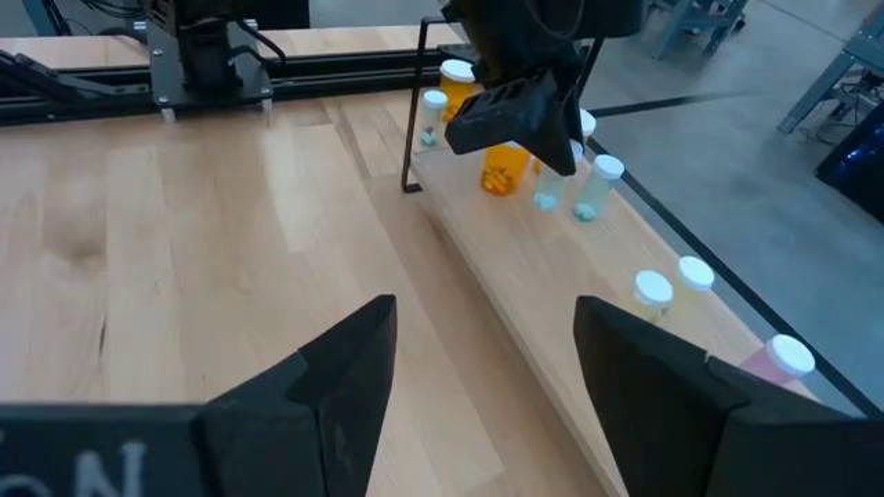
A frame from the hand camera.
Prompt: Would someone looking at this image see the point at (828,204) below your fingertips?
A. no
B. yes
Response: A

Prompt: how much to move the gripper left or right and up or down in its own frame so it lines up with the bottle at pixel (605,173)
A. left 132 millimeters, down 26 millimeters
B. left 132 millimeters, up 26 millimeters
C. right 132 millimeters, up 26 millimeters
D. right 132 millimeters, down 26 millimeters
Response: D

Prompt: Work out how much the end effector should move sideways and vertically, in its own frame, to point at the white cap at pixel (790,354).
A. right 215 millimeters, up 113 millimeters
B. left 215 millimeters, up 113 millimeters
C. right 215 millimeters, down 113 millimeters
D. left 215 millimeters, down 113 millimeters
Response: C

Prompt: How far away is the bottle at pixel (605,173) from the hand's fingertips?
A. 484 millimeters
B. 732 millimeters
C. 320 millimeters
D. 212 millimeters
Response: C

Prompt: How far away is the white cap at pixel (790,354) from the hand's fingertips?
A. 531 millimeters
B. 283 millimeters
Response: B

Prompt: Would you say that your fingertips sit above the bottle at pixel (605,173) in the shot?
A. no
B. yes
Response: A

